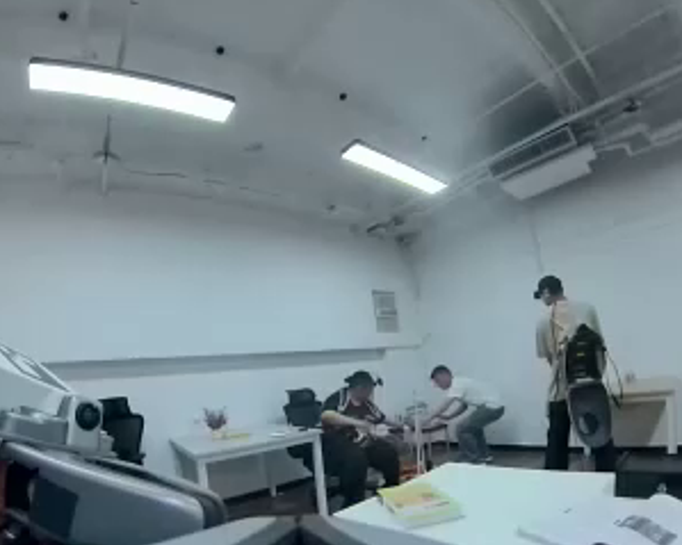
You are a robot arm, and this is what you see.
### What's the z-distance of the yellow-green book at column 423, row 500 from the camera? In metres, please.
0.77 metres

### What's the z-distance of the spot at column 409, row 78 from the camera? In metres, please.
2.83 metres

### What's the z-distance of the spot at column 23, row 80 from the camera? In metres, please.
1.79 metres

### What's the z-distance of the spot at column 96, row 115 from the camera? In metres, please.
2.31 metres

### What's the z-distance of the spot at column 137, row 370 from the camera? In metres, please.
2.57 metres

